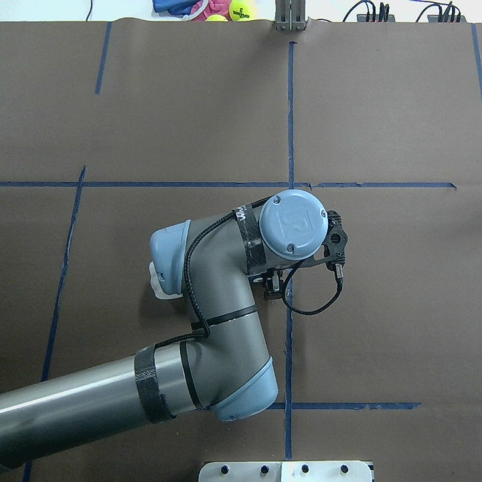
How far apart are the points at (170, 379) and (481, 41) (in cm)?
95.2
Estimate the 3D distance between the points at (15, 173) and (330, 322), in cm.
66.2
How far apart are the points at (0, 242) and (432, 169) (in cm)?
81.7
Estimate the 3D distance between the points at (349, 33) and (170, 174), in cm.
50.1
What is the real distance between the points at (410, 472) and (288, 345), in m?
0.27
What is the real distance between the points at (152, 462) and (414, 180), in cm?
66.4
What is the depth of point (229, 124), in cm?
94.3
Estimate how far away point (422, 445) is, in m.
0.74
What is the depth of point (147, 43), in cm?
101.5
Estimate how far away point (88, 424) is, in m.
0.47
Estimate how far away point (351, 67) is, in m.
0.99
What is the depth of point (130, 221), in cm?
86.4
